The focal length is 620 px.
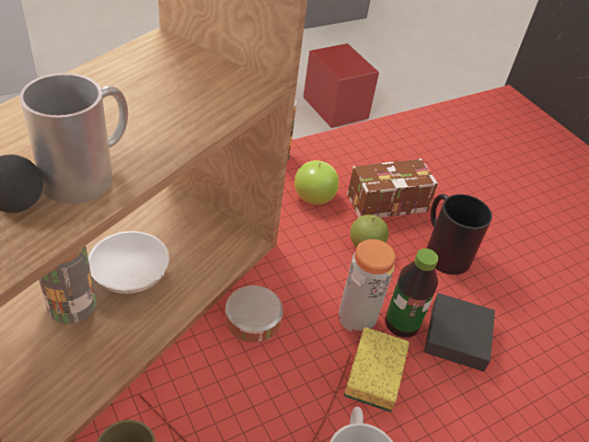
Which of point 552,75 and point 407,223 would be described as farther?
point 552,75

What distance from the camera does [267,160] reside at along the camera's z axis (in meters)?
0.93

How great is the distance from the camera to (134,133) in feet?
2.39

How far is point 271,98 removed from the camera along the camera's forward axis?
810 millimetres

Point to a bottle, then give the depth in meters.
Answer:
(412, 295), 0.882 meters

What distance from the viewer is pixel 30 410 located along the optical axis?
79.1cm

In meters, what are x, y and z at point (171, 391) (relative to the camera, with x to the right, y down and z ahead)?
(-0.167, 0.232, 0.845)

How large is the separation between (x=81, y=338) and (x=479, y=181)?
2.621 ft

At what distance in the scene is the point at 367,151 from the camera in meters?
1.27

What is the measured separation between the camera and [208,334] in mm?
917

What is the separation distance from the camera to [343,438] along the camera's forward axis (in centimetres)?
77.2

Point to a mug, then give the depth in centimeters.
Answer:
(72, 137), 58.1 centimeters

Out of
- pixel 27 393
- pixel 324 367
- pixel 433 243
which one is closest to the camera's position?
pixel 27 393

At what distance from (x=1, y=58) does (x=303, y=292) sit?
2002 mm

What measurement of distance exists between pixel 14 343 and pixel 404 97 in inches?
90.99

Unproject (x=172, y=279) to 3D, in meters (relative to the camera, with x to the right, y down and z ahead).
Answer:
(-0.189, 0.090, 0.964)

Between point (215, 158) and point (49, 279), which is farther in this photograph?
point (215, 158)

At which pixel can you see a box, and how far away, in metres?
(391, 188), 1.088 metres

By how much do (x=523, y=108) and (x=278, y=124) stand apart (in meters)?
0.81

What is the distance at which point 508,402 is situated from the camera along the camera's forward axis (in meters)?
0.89
